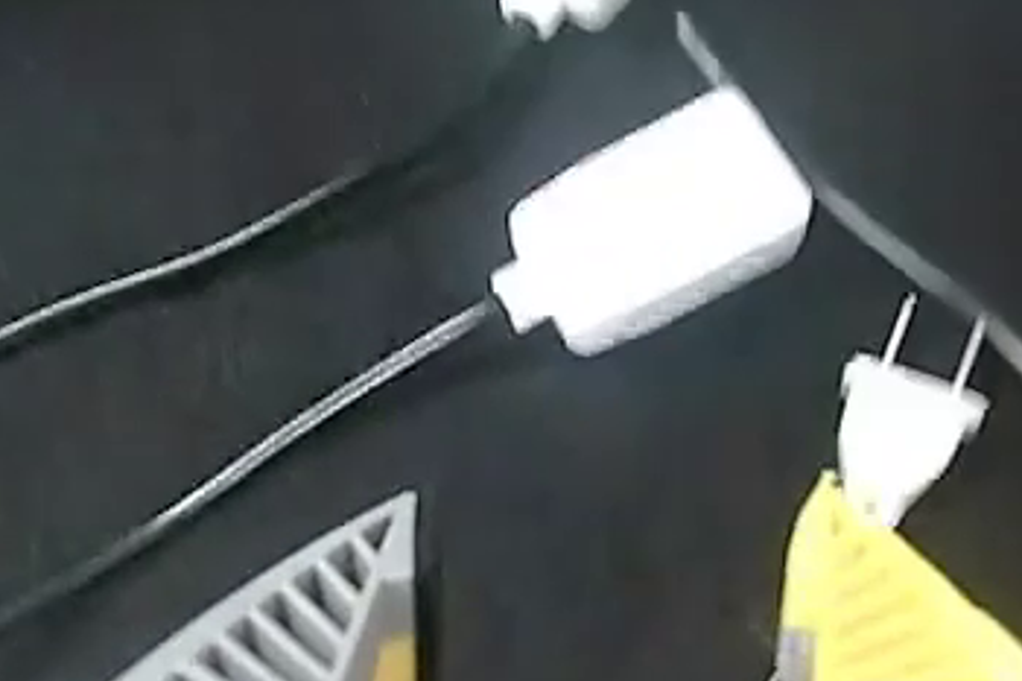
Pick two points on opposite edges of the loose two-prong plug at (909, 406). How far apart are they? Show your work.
Actual size: about 2.3 cm
Edge pixels: (849, 362), (962, 445)
Size in pixels = sqrt((962 - 849)^2 + (445 - 362)^2) = 140 px
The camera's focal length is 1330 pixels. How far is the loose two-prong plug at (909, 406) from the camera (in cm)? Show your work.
Distance = focal length * actual size / size in pixels = 1330 * 2.3 / 140 = 21.8 cm
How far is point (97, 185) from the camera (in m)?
0.268
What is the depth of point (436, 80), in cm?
26.9
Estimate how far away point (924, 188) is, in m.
0.251
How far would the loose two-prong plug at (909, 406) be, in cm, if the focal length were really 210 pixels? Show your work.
Distance = focal length * actual size / size in pixels = 210 * 2.3 / 140 = 3.4 cm
